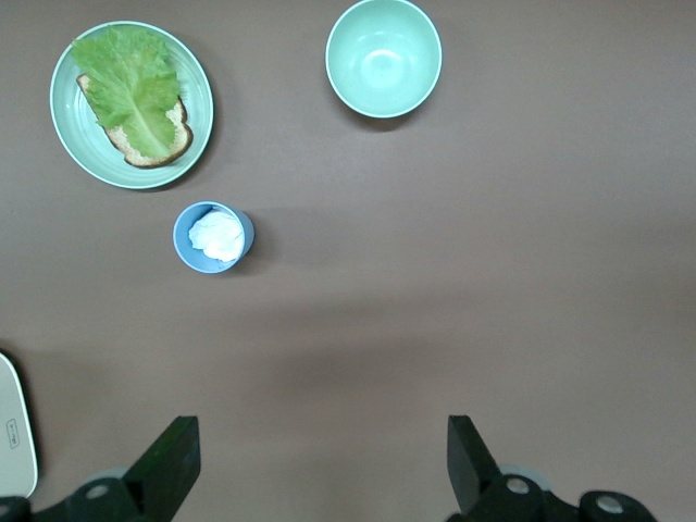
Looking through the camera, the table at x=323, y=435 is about 0.60m away.
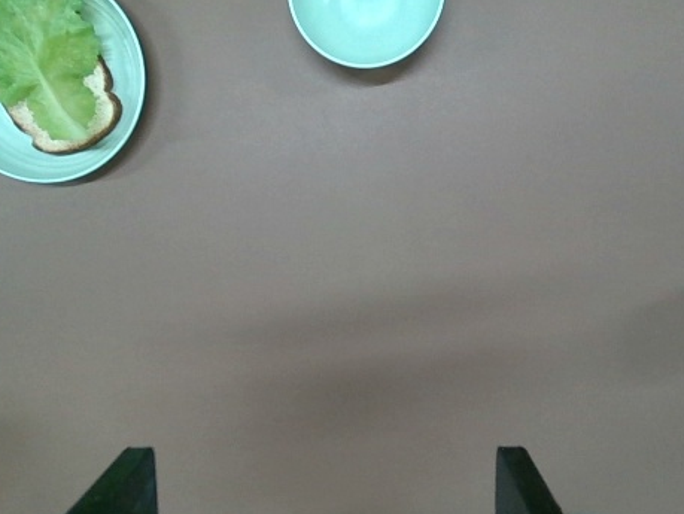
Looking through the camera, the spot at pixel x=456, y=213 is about 0.55m away.
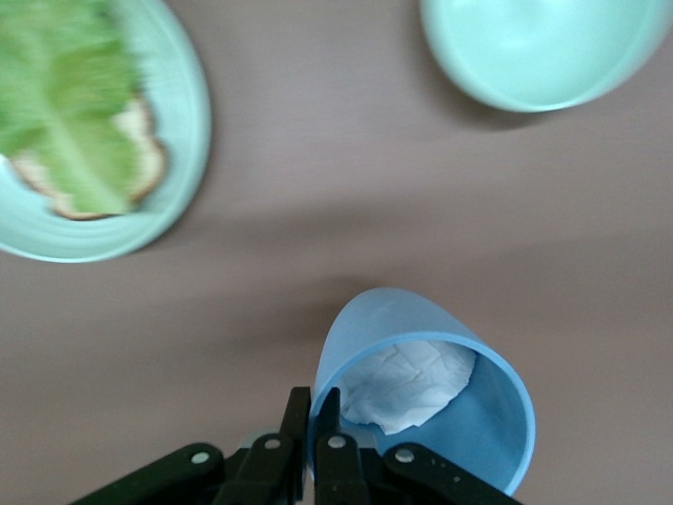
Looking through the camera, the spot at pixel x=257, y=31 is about 0.27m away.
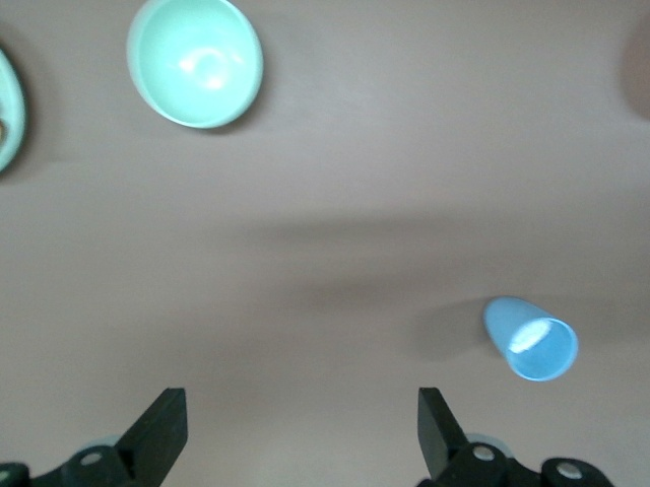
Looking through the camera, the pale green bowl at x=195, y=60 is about 0.45m away.
